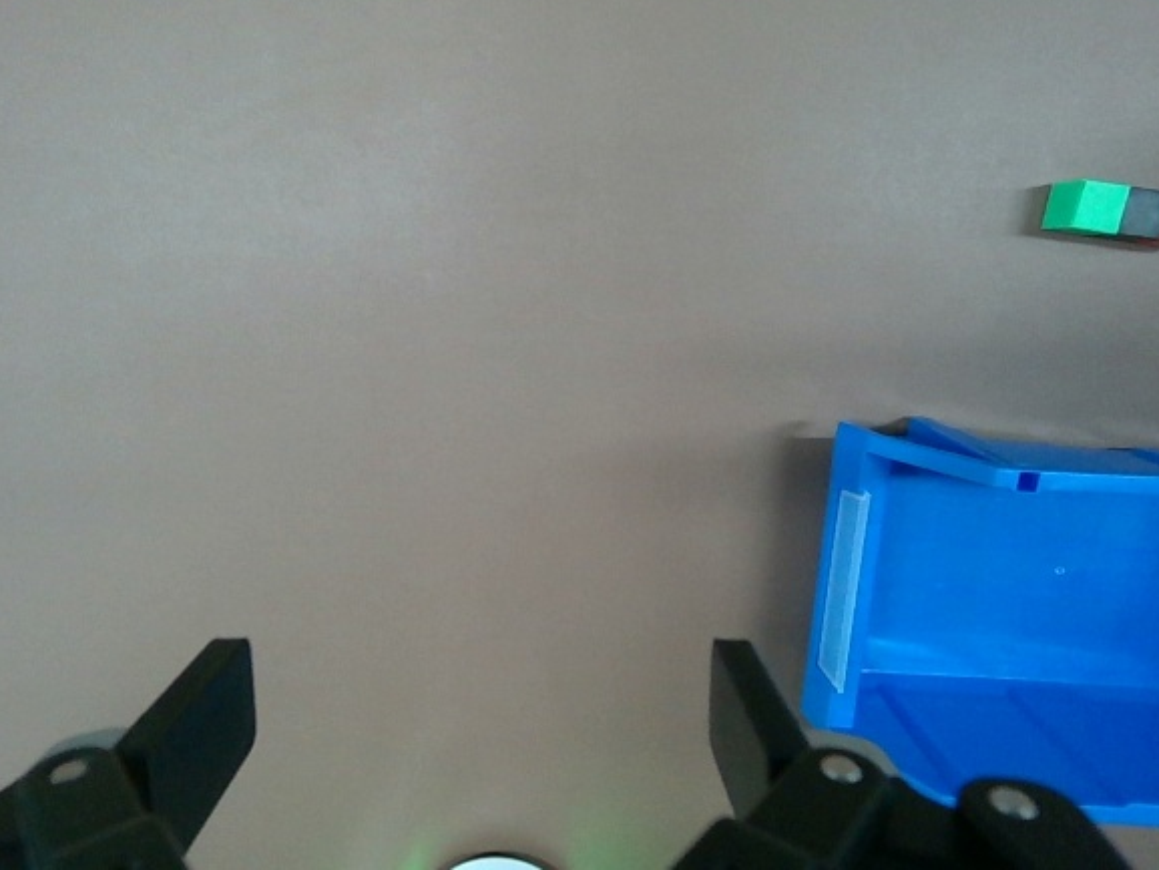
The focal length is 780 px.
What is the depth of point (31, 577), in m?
0.662
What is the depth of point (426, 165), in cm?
59.0
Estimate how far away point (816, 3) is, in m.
0.561
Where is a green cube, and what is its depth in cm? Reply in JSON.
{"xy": [1081, 205], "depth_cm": 54.0}
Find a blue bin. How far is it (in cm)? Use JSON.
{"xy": [993, 613], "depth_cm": 64.2}
